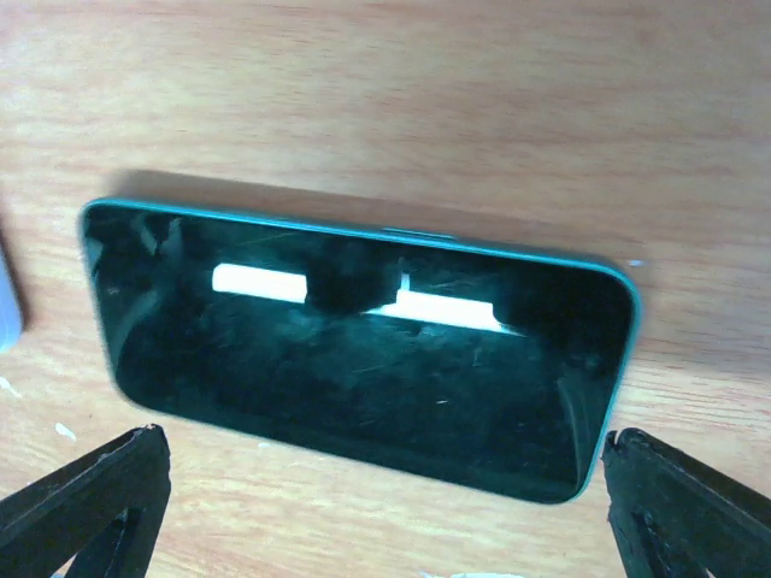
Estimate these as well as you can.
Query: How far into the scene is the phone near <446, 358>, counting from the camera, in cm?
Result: Close to 11.9 cm.
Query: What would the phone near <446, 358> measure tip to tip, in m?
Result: Around 0.146 m long.
